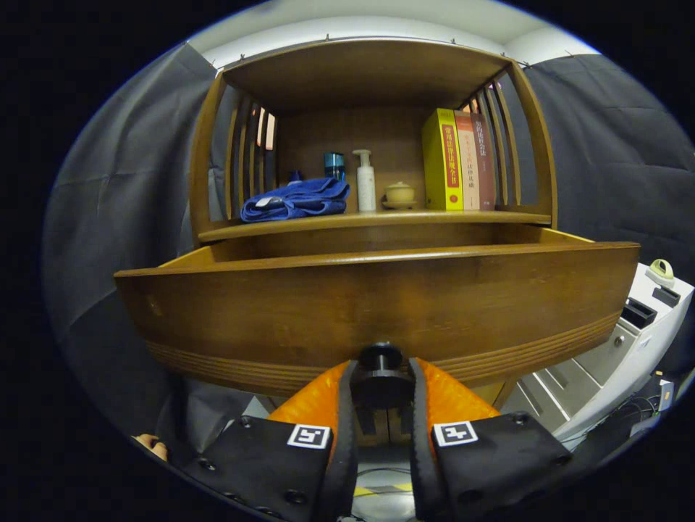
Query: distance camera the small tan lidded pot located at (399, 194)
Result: ~577 millimeters
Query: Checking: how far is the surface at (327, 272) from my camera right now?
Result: ~129 millimeters
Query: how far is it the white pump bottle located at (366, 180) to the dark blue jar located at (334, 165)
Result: ~102 millimeters
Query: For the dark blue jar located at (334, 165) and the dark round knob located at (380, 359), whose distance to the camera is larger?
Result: the dark blue jar
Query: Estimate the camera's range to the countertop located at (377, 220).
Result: ~302 millimeters
